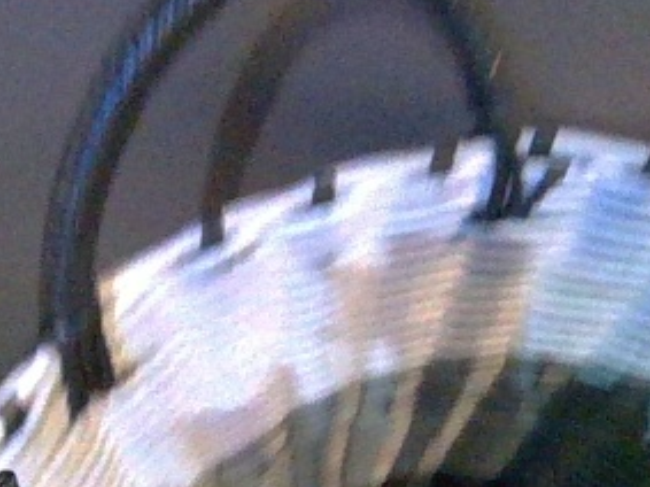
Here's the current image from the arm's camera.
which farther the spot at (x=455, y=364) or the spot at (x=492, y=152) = spot at (x=455, y=364)
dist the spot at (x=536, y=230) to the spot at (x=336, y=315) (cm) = 6.8
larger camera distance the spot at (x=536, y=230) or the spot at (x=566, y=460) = spot at (x=566, y=460)
